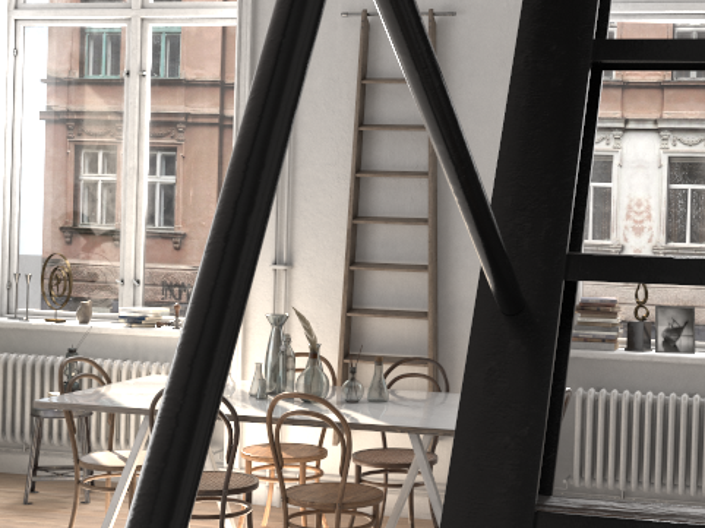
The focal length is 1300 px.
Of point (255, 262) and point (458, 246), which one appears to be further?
point (458, 246)

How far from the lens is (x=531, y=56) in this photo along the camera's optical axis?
1.29 metres

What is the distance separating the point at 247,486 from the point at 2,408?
2879mm

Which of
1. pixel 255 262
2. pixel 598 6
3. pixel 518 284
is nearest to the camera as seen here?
pixel 255 262

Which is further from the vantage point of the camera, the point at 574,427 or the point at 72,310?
the point at 72,310

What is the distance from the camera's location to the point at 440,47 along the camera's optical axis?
709 cm

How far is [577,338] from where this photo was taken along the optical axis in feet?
23.3

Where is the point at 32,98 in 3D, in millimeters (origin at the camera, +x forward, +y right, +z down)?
(8529, -2019, -1055)

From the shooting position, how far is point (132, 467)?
19.8ft

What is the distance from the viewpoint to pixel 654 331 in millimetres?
7229

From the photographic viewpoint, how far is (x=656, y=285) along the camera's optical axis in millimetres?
7220

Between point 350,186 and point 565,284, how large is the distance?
5.95 metres

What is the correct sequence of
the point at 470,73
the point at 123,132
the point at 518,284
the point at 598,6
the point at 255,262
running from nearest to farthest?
the point at 255,262
the point at 518,284
the point at 598,6
the point at 470,73
the point at 123,132

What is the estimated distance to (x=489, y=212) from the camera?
1.03 m

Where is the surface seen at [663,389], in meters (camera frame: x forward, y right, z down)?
(6.99, 1.70, 0.69)

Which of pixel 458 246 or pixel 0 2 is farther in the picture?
pixel 0 2

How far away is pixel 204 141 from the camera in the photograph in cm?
813

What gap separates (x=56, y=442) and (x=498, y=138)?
3.27 m

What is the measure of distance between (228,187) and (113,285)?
25.9 ft

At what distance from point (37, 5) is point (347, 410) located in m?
3.99

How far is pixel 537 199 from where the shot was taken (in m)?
1.21

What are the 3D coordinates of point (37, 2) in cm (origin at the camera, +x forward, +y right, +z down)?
(850, -199, -167)

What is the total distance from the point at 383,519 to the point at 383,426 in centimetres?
182
